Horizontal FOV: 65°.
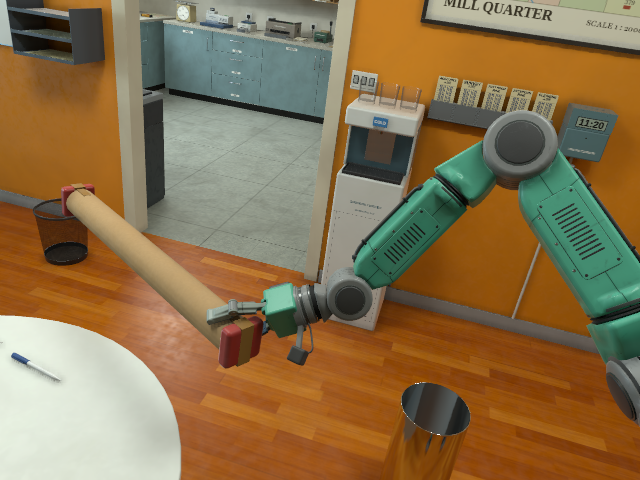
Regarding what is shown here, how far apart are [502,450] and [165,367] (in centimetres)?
138.9

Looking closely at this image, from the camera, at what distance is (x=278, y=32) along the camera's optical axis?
18.998ft

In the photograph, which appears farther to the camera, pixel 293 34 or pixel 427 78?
pixel 293 34

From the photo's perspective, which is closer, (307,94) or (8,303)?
(8,303)

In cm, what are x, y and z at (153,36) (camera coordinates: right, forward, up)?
(-196.8, 596.8, 240.5)

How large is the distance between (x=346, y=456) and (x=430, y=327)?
96.3cm

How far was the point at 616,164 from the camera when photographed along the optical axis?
219.4 centimetres

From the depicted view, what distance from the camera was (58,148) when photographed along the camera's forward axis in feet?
9.733

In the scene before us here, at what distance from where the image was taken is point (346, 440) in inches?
74.64

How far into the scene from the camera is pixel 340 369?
7.341ft

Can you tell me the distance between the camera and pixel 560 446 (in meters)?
1.998

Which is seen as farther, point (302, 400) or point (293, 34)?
point (293, 34)

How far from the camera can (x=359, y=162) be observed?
2291 mm

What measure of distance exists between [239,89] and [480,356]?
456.9 centimetres

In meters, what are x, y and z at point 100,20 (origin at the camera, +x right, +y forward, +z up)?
(-1.106, 2.544, 1.106)

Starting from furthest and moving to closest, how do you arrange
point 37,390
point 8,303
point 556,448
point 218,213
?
1. point 218,213
2. point 8,303
3. point 556,448
4. point 37,390

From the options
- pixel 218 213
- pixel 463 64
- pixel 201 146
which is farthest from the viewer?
pixel 201 146

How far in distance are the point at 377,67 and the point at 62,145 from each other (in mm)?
1898

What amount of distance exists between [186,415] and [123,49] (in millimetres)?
1839

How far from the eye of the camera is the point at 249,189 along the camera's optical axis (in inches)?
154.56

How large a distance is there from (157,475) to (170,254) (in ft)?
7.128

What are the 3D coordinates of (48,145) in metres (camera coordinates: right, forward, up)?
(-1.601, 2.977, 0.557)

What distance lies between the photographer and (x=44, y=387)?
39.23 inches
